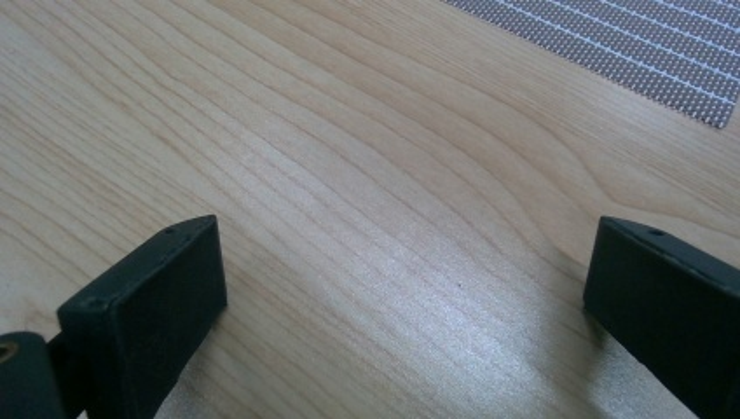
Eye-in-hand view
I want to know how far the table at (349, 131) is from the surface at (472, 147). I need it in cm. 3.9 cm
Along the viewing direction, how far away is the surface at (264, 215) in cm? 10.7 cm
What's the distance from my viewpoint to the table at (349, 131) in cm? 12.0 cm
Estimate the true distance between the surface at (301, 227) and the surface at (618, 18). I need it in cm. 14.3 cm
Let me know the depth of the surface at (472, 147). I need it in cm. 11.8 cm
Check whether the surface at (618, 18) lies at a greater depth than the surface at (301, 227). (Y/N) Y
